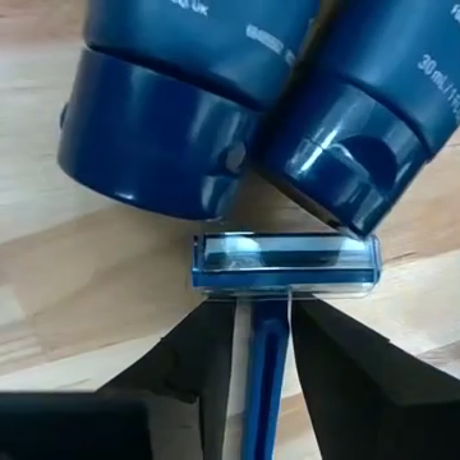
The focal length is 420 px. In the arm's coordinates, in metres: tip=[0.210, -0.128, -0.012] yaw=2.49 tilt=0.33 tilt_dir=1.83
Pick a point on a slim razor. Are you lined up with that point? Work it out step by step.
Slim razor: pixel (281, 275)
Where the gripper would land: (261, 306)
Error right in the picture: about -0.003 m
Error up in the picture: about 0.023 m
Picture right, in the arm's axes = (cos(yaw), sin(yaw)) = (cos(2.49), sin(2.49)) = (-0.795, 0.606)
Picture up, in the arm's axes = (-sin(yaw), cos(yaw)) = (-0.606, -0.795)
Move = error right * picture right + error up * picture up = -0.003 * (-0.795, 0.606) + 0.023 * (-0.606, -0.795) = (-0.012, -0.020) m
Goal = tip + move = (0.210, -0.128) + (-0.012, -0.020) = (0.198, -0.148) m
Distance to move = sqrt((-0.012)^2 + (-0.020)^2) = 0.023 m
Lined up (within 0.02 m)? 0.023 >= 0.02, so no
